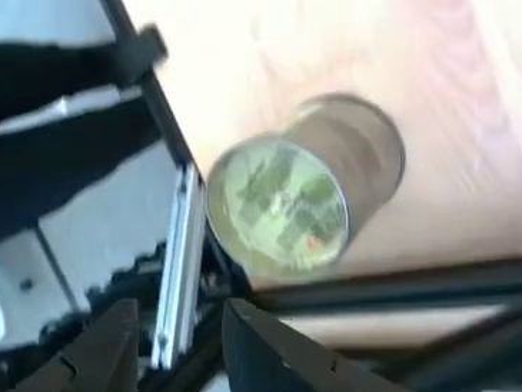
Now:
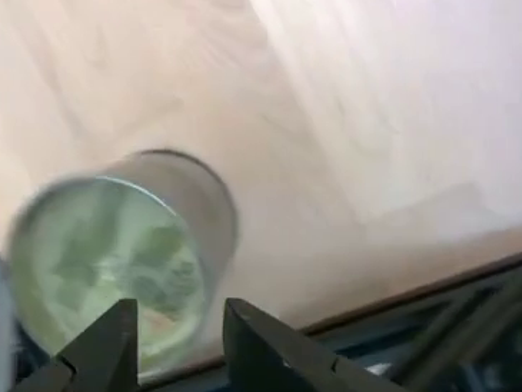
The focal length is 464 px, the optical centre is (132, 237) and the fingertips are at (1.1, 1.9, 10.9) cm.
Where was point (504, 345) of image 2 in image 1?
out of view
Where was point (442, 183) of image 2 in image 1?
out of view
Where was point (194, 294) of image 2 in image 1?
[341, 229]
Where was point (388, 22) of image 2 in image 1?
out of view
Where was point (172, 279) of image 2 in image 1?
[326, 215]
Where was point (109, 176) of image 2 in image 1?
[285, 140]
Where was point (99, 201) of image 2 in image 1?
[278, 152]
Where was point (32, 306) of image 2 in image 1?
[221, 218]
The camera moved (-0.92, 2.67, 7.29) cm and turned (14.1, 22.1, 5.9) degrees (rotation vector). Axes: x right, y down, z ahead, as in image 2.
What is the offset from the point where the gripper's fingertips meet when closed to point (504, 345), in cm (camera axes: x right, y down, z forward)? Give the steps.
In image 1: out of view, so can't triangulate
Depth by eye ≈ 16.2 cm
Right of the camera ≈ 13.2 cm
Down from the camera ≈ 3.8 cm
From the fingertips = (right, down, depth) − fingertips = (13.2, 3.8, 16.2) − (1.1, 1.9, 10.9) = (12.1, 1.9, 5.3) cm
Between the fingers? no
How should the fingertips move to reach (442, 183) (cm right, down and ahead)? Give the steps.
In image 1: out of view, so can't triangulate
Depth by eye ≈ 19.9 cm
Right of the camera ≈ 13.5 cm
Down from the camera ≈ -2.3 cm
From the fingertips = (right, down, depth) − fingertips = (13.5, -2.3, 19.9) − (1.1, 1.9, 10.9) = (12.4, -4.2, 9.0) cm
Between the fingers? no
